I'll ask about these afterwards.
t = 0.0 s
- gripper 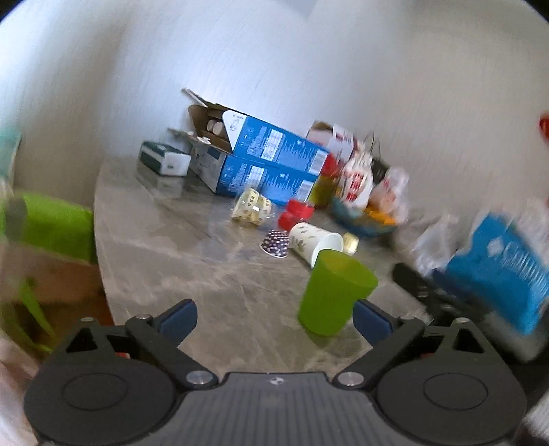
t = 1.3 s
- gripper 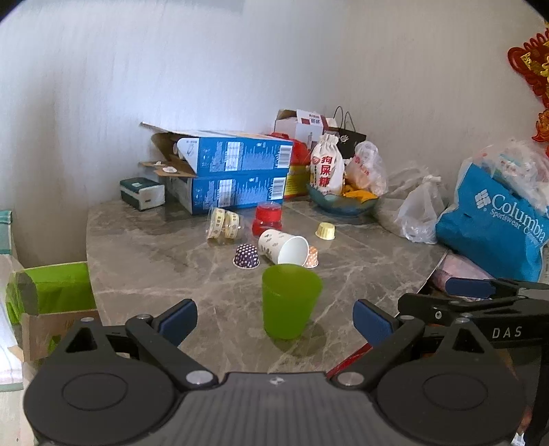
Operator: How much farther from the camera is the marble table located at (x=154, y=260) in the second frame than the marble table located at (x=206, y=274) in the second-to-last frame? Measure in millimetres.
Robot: 138 millimeters.
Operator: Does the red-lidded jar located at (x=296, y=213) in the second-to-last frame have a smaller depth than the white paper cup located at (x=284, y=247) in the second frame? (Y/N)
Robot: N.
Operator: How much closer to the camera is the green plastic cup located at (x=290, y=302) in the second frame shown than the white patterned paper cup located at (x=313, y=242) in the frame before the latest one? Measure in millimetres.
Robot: 121 millimeters.
